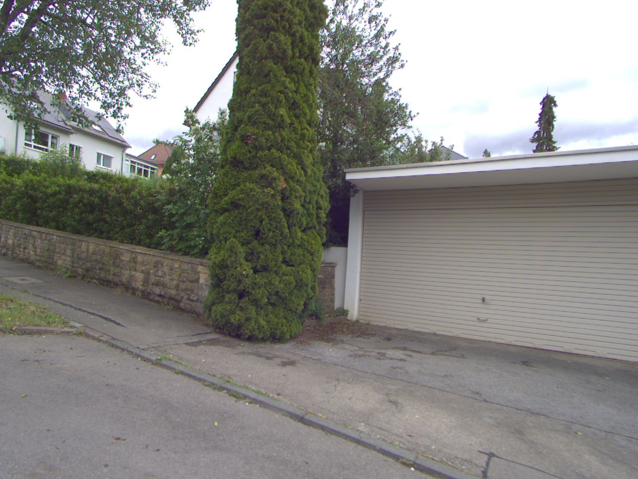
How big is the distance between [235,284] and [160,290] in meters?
2.36

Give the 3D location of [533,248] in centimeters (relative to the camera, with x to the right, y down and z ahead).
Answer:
(408, 17, 761)

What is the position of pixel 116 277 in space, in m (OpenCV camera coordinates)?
(-4.20, 0.76, 8.02)

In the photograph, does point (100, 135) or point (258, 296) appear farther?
point (100, 135)

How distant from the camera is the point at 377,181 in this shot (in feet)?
27.2

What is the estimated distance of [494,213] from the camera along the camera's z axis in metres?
7.98

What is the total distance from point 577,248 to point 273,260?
5.53m

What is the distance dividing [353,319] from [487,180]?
406cm

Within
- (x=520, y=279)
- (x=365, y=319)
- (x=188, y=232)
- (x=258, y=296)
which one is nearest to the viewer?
(x=258, y=296)

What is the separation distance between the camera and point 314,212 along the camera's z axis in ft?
21.9

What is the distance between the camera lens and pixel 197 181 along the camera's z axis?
7258 mm

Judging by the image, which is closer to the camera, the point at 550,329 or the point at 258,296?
the point at 258,296

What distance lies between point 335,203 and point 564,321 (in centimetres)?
515

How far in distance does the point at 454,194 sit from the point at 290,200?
3993 millimetres

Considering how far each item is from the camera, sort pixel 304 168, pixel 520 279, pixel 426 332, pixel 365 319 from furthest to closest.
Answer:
1. pixel 365 319
2. pixel 426 332
3. pixel 520 279
4. pixel 304 168

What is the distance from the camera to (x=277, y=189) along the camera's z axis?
5936 millimetres

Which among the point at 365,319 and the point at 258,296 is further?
the point at 365,319

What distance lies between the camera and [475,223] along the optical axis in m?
8.13

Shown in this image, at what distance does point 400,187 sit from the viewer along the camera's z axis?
867cm

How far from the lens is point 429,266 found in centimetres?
854

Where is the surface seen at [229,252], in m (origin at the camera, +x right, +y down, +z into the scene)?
(-1.34, 0.19, 5.85)

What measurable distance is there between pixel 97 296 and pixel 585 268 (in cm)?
898

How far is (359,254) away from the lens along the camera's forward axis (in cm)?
928
